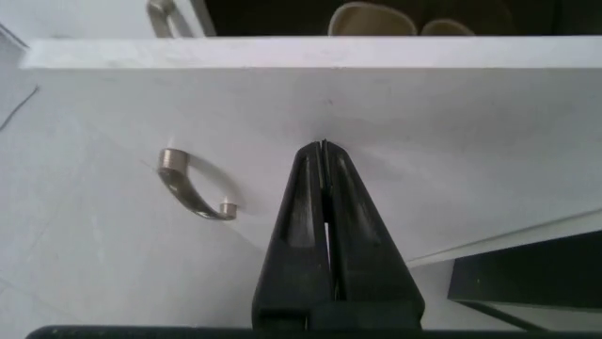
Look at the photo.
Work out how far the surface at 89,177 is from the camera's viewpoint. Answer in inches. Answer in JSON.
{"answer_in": 38.1}
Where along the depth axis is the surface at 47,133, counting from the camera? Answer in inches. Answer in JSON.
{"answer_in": 41.5}
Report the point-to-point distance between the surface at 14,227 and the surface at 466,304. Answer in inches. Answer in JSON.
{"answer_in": 52.8}
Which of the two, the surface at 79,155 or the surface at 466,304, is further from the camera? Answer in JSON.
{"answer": "surface at 79,155"}
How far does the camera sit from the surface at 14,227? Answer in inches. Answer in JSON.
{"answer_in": 36.4}
